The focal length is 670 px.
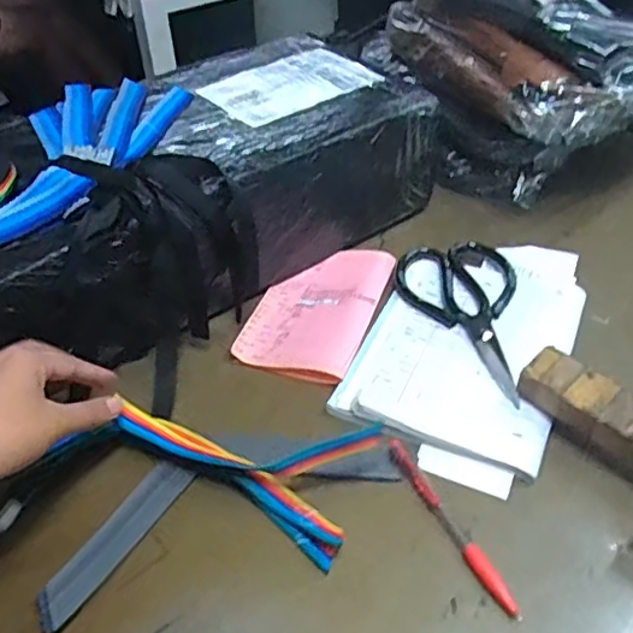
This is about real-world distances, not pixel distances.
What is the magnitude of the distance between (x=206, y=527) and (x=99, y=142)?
30.4 centimetres

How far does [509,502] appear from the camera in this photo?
0.438 meters

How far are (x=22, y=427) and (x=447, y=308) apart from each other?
0.336m

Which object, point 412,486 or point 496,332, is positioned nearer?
point 412,486

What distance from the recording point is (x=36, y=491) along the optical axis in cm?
44.9

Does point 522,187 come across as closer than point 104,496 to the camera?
No

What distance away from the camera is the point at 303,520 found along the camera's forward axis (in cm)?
42.4

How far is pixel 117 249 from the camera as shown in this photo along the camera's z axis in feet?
1.539

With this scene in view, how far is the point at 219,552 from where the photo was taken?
0.418 meters

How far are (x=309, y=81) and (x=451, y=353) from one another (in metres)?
0.287

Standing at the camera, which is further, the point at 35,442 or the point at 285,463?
the point at 285,463

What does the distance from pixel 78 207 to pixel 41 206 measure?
0.025 m

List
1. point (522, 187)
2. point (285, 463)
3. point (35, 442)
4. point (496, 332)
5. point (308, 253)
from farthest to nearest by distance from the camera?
1. point (522, 187)
2. point (308, 253)
3. point (496, 332)
4. point (285, 463)
5. point (35, 442)

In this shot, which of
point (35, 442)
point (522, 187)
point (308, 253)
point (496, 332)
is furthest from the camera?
point (522, 187)

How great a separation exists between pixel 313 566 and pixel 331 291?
0.820 feet

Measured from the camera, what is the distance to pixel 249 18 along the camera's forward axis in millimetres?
1416

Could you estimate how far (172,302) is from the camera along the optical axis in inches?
20.20

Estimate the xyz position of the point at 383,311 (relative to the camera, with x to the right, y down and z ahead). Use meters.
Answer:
(0.056, -0.005, 0.564)

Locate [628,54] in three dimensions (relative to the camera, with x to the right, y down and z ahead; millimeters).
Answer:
(270, -227, 582)

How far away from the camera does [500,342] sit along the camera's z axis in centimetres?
52.6

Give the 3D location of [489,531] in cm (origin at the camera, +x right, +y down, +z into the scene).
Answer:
(10.8, 13.5, 42.2)

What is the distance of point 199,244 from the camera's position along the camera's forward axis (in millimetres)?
500

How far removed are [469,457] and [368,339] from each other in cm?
13.0
